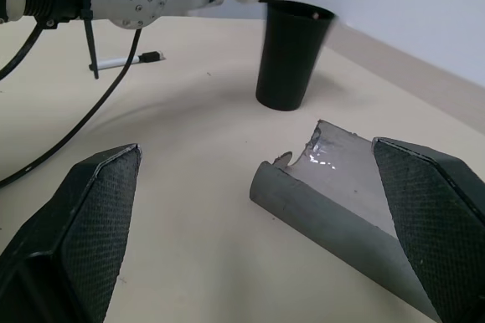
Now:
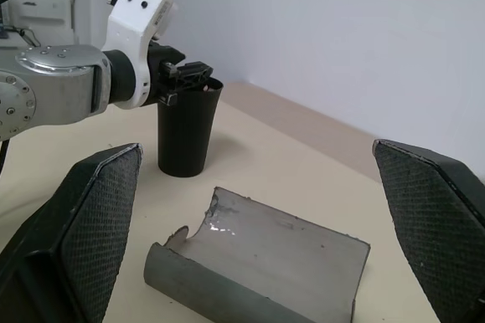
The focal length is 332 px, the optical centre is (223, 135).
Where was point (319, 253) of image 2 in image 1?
hidden
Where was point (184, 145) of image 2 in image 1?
[287, 76]
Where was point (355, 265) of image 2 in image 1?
hidden
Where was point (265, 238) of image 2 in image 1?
[367, 177]
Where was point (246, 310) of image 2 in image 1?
[352, 235]
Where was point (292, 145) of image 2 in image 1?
[396, 91]
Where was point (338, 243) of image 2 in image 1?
hidden
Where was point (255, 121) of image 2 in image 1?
[355, 65]
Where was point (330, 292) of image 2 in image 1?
hidden
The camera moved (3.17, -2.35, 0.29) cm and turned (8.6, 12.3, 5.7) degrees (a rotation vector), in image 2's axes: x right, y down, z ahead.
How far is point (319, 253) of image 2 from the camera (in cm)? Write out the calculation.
Same point in image 1: hidden, so can't triangulate
Depth ≈ 30.2 cm
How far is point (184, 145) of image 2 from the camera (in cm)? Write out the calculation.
Same point in image 1: (287, 76)
Lens distortion: small
With the camera's turn undone = (287, 76) rotated by (-8.6, -12.3, -5.7) degrees = (211, 125)
Parallax in x = 211 − 184 = 27 px
Pixels from centre = 211 − 223 = -12 px
Depth = (focal length × move right − pixels from centre × move ahead) ÷ parallax = (332 × 3.17 − (-12) × 0.29) ÷ 27 = (1052.44 − (-3.48)) ÷ 27 = 1055.92 ÷ 27 = 39.1 cm
